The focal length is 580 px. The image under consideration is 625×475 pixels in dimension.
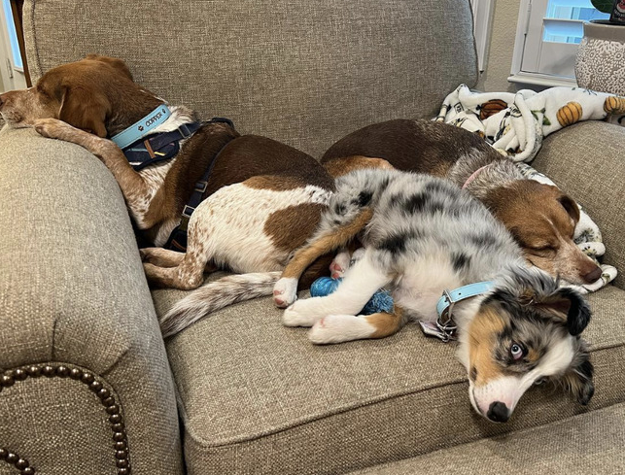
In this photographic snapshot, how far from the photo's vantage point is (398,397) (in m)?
1.30

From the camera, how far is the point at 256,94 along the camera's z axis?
2.19 metres

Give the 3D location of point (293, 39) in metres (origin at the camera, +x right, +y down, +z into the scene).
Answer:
(-0.07, -0.76, 2.22)

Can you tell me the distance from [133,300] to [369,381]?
0.55 metres

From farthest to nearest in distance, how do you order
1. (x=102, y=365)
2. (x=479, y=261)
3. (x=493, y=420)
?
(x=479, y=261) → (x=493, y=420) → (x=102, y=365)

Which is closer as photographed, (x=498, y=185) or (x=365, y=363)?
(x=365, y=363)

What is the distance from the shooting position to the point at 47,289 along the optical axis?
102cm

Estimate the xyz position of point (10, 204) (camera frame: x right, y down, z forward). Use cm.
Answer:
(-65, -7, 125)

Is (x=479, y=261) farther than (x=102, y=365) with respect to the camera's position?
Yes

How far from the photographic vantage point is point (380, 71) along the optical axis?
7.91 feet

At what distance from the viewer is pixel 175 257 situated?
189 cm

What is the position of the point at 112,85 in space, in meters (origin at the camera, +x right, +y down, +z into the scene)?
(-0.64, -0.48, 1.85)

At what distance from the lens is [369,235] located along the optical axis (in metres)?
1.78

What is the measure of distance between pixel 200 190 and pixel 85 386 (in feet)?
3.28

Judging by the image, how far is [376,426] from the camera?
1.29 meters

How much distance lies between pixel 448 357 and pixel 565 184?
3.66 ft

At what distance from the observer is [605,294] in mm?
1773

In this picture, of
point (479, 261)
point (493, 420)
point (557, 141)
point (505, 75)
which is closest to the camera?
point (493, 420)

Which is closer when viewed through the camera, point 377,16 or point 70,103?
point 70,103

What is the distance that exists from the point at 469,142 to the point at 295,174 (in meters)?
0.87

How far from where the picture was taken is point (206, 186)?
1.95 meters

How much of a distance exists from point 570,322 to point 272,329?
0.70m

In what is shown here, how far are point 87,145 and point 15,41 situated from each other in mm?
4676
